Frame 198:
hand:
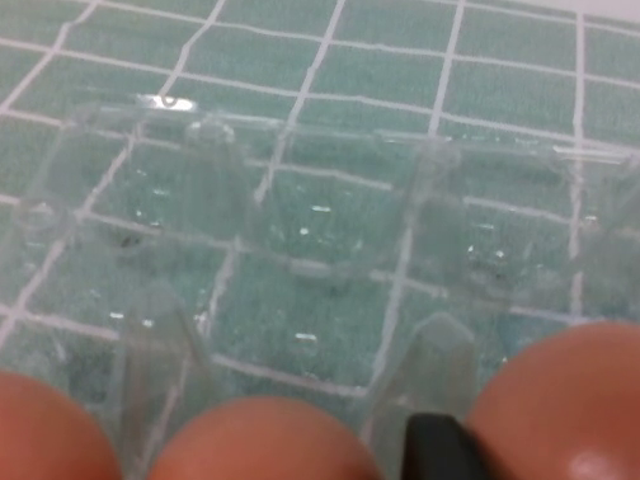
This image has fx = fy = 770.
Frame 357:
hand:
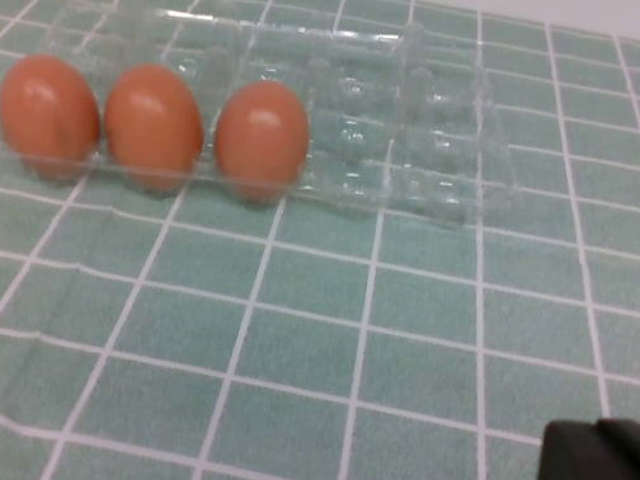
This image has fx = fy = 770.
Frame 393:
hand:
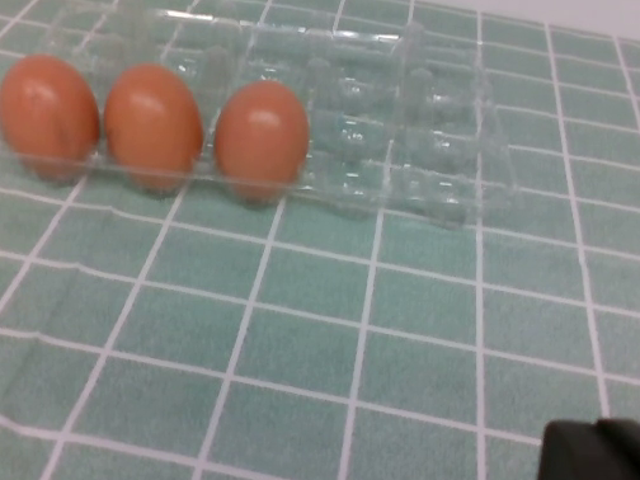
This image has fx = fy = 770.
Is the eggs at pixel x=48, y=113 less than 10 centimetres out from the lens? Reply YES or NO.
NO
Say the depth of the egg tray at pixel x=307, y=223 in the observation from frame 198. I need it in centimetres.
approx. 22.6 centimetres
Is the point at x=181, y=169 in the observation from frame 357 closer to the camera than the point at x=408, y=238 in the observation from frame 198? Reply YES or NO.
NO
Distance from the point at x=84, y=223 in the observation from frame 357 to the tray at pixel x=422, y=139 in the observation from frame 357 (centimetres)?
approx. 18.6 centimetres
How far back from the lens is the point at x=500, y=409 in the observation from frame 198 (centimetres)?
approx. 10.9 centimetres
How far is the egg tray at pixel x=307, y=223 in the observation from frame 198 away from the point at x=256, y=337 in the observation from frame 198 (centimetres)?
approx. 4.5 centimetres
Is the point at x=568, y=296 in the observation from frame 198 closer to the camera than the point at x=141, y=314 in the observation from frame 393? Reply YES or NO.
YES
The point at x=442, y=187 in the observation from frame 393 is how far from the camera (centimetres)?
approx. 39.3 centimetres
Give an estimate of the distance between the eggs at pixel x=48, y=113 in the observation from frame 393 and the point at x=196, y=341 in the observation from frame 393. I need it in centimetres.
approx. 11.4 centimetres
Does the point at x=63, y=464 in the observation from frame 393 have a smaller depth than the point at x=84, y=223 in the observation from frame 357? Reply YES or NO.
YES
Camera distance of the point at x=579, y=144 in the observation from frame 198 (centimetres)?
approx. 26.0 centimetres
